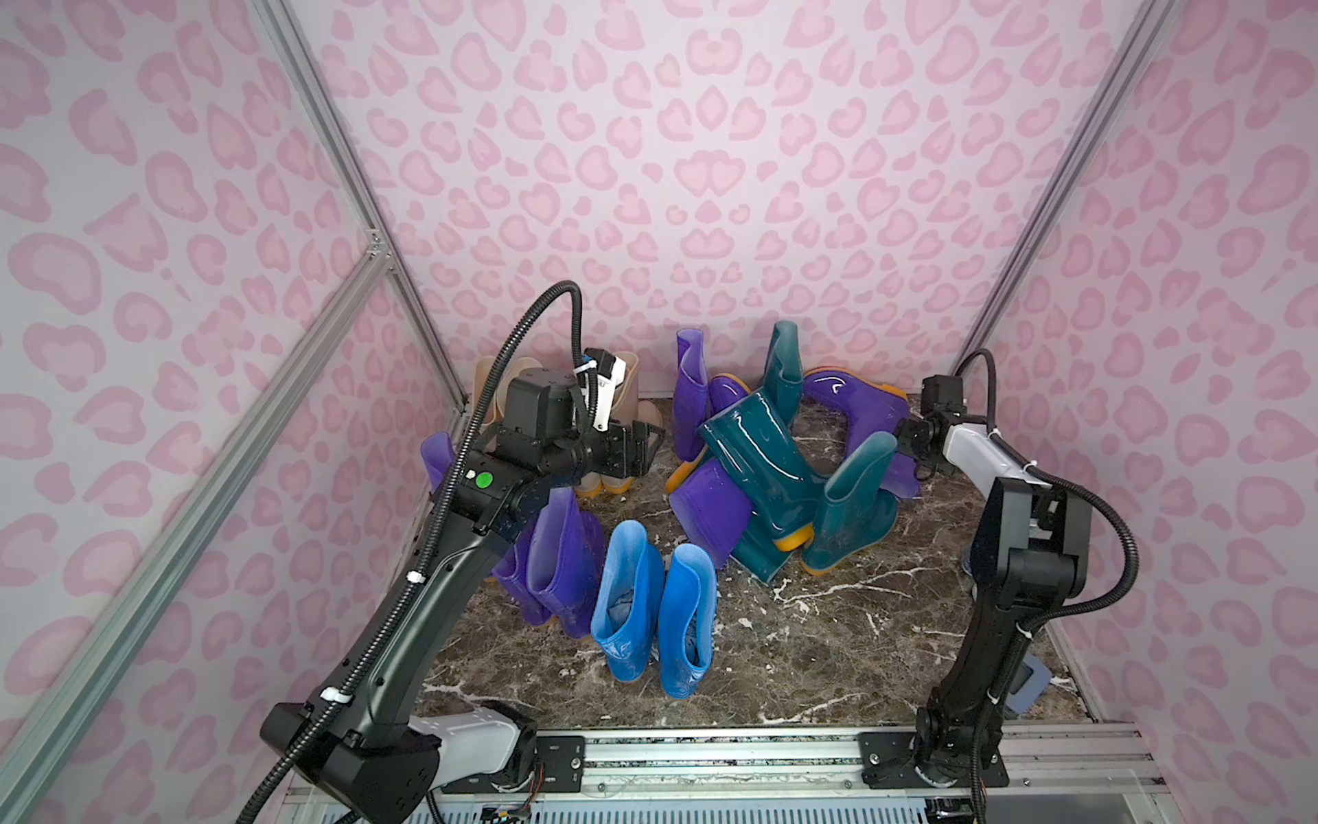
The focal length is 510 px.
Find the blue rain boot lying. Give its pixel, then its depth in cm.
(690, 588), 66.6 cm
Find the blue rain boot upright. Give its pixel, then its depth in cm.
(623, 621), 61.6 cm
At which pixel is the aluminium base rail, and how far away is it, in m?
(1118, 759), 0.766 m
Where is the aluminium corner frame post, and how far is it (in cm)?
(157, 575), 52.4 cm
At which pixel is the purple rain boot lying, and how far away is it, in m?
(697, 399), 0.907 m
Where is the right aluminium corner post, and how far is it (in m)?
(1119, 72), 0.747 m
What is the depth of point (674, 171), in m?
0.89
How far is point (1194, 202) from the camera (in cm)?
68.5
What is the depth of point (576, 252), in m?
1.00
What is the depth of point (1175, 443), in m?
0.72
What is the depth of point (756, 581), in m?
0.93
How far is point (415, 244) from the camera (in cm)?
97.2
